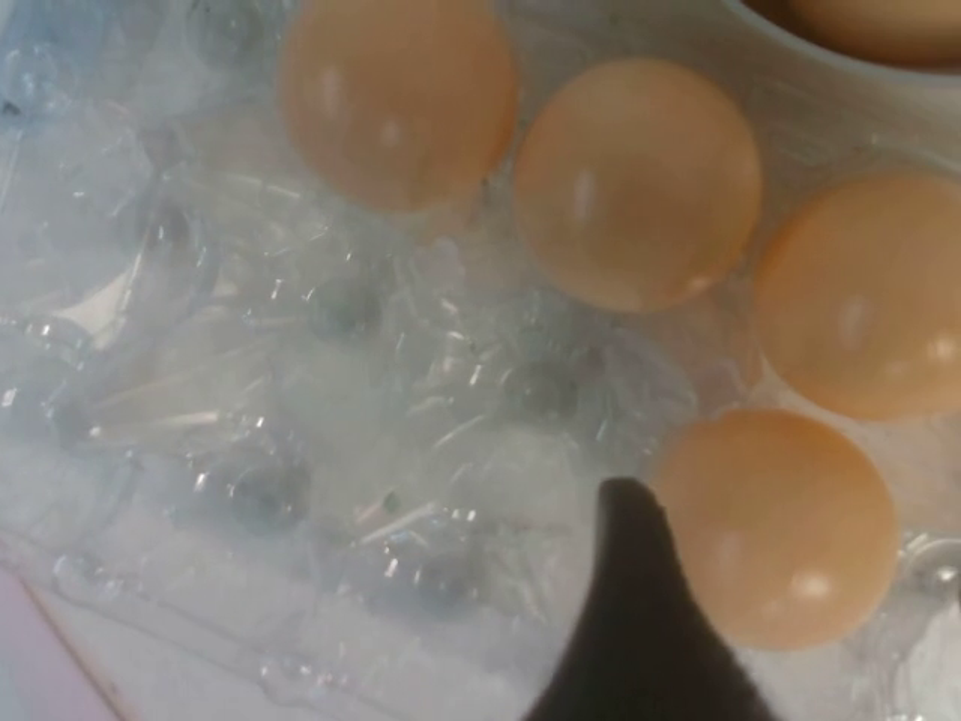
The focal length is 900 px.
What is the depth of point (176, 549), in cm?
22.6
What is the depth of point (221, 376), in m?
0.215
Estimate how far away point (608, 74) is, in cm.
15.4
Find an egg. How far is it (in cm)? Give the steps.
Pixel: (783, 518)
Opposite edges: (742, 410), (826, 642)
Apparent span = √((826 − 742)² + (642 − 410)²) = 247 px
True span ≈ 4.1 cm
Depth = focal length × true span ÷ apparent span = 900 × 4.1 ÷ 247 = 14.9 cm
